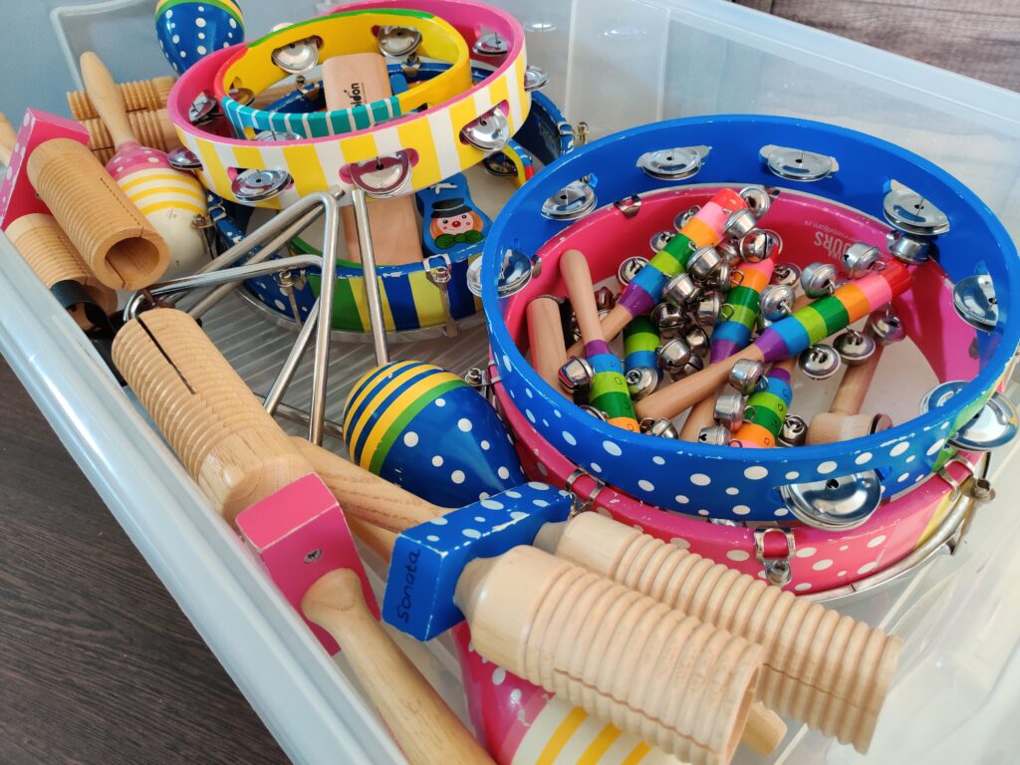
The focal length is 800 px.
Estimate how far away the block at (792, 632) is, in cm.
29.7
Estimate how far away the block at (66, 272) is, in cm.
49.7
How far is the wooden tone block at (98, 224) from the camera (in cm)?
47.3
